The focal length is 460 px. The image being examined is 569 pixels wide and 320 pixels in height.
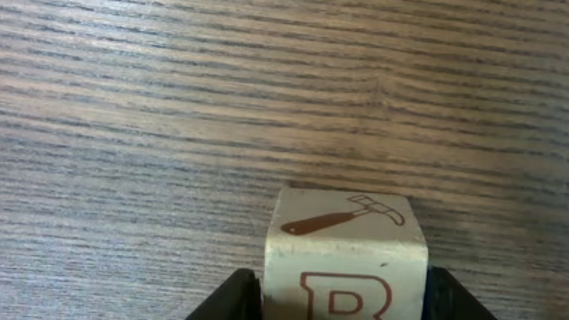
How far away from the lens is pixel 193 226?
118 mm

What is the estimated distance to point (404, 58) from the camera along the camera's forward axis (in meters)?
0.102

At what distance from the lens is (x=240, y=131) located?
4.35 inches

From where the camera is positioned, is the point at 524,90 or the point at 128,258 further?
the point at 128,258

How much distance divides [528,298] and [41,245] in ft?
0.410

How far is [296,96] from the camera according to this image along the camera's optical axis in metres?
0.107

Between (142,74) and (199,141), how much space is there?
0.020 metres

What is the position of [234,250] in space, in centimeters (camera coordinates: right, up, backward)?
(-1.2, -2.2, -11.9)

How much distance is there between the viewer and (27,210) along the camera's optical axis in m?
0.122

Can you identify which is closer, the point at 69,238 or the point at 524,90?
the point at 524,90

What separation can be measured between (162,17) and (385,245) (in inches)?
2.75

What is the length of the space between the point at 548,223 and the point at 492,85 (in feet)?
0.127

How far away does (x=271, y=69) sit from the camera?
0.348ft

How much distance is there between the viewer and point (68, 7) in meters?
0.107

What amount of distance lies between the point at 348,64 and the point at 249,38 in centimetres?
2.3

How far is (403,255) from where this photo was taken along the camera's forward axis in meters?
0.085

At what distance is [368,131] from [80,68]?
68mm

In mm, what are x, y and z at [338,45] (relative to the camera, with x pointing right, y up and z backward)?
(13, 26, -103)

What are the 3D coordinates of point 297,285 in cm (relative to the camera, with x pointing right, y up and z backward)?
(0.3, -2.4, -8.8)

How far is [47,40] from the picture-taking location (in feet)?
0.360
